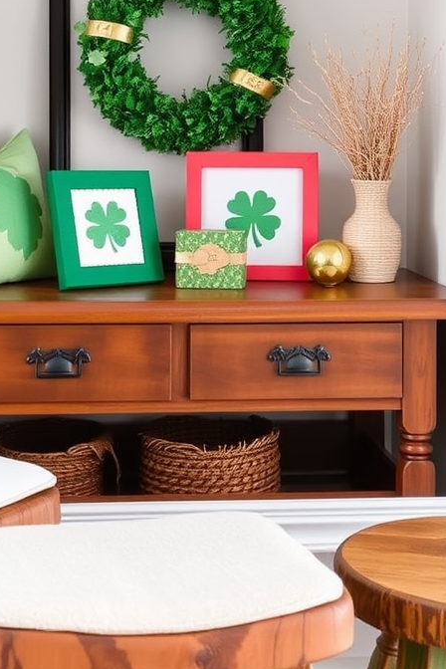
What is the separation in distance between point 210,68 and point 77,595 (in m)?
1.48

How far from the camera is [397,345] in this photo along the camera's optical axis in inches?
80.3

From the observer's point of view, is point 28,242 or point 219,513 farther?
point 28,242

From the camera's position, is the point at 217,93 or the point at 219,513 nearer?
the point at 219,513

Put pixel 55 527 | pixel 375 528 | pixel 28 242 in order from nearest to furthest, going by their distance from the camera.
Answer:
1. pixel 55 527
2. pixel 375 528
3. pixel 28 242

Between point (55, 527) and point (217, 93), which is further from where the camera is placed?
point (217, 93)

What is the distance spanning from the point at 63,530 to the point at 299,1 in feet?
4.64

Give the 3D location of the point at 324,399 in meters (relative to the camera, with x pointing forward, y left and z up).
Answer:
(2.04, -0.17, -0.11)

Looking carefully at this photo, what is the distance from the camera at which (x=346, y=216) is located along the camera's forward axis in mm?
2505

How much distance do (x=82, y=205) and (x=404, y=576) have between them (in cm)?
99

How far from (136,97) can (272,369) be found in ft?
2.12

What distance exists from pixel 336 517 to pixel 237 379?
0.98 feet

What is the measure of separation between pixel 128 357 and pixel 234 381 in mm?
181

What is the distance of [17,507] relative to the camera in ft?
5.05

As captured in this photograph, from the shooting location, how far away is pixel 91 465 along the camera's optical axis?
6.99 feet

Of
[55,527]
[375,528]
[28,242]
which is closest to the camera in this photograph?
[55,527]

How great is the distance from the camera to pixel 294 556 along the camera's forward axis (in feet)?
4.29

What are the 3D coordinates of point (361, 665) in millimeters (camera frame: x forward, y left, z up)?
(2166, -243, -579)

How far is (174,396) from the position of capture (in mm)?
2020

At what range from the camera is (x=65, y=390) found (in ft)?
6.56

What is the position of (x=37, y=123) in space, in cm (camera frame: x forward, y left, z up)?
(243, 38, 43)

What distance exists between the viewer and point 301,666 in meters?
1.22

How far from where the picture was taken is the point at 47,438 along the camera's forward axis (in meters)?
2.35
